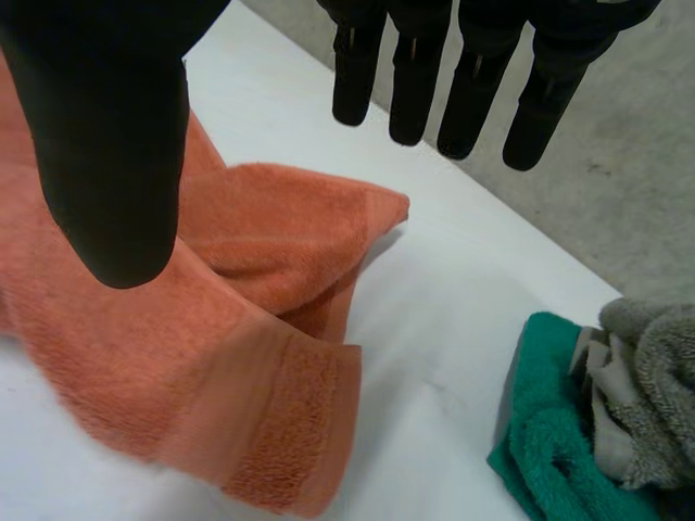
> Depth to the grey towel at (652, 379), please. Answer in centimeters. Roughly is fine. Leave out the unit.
21
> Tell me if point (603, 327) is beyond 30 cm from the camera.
yep
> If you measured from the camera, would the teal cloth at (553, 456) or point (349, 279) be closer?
teal cloth at (553, 456)
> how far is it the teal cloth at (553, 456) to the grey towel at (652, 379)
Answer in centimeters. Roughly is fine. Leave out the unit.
6
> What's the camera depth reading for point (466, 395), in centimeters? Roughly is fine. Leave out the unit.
31
